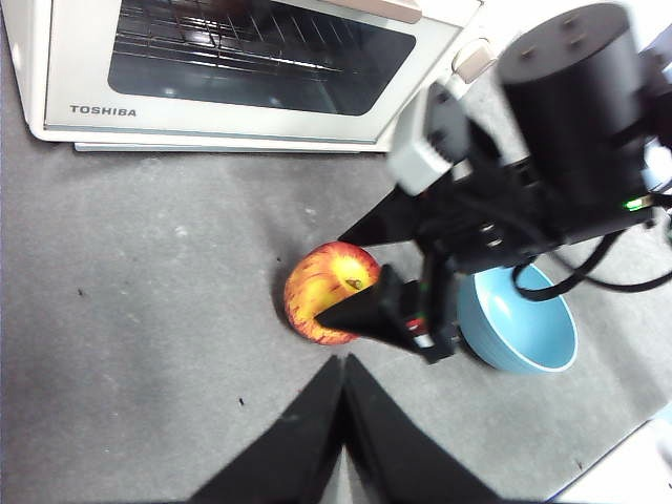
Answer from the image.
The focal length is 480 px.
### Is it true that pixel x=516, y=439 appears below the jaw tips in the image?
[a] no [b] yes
b

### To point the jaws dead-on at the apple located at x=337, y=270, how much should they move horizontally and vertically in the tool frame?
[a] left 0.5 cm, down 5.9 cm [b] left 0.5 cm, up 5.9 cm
a

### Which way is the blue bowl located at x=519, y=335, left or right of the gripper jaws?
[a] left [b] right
b

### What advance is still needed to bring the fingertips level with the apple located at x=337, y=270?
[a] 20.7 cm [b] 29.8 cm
a

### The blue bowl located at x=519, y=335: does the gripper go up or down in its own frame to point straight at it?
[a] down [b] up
a

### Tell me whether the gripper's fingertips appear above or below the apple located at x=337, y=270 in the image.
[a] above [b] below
b

